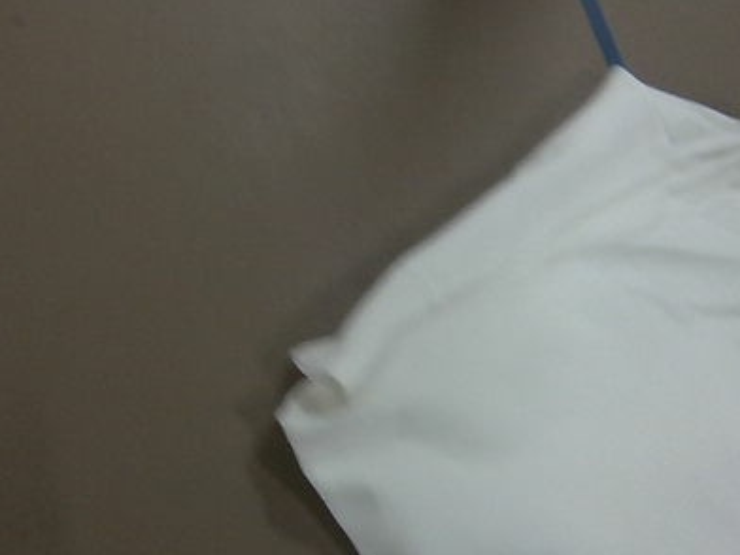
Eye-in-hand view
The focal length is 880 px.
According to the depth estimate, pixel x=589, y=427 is 34 cm from the camera.
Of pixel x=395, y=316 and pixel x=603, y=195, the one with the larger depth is pixel x=603, y=195.
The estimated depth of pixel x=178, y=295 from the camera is 32 cm.
